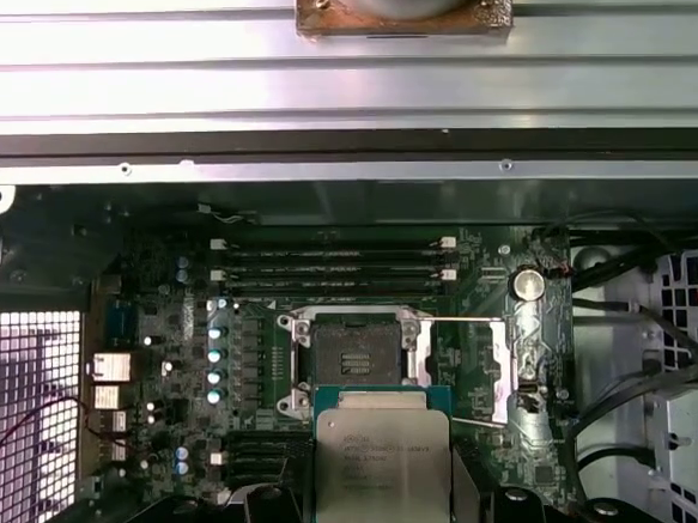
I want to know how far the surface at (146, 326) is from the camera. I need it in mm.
318 mm
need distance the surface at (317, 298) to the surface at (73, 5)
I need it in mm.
291 mm
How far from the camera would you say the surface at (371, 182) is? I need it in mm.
175 mm
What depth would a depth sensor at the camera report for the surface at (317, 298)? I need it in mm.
315 mm
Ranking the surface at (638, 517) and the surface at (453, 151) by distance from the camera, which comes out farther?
The surface at (453, 151)
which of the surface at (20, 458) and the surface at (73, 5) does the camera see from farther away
The surface at (73, 5)
